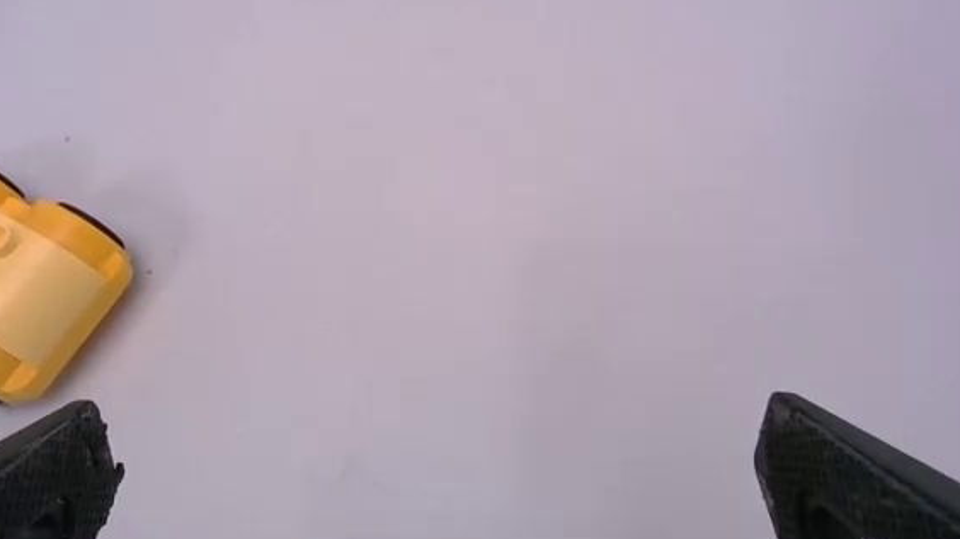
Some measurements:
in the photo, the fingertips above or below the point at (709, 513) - above
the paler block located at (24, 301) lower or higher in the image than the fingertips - higher
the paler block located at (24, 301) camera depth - 18.9 cm
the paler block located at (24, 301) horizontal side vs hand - left
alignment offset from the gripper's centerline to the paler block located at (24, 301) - 11.7 cm left / 3.8 cm down
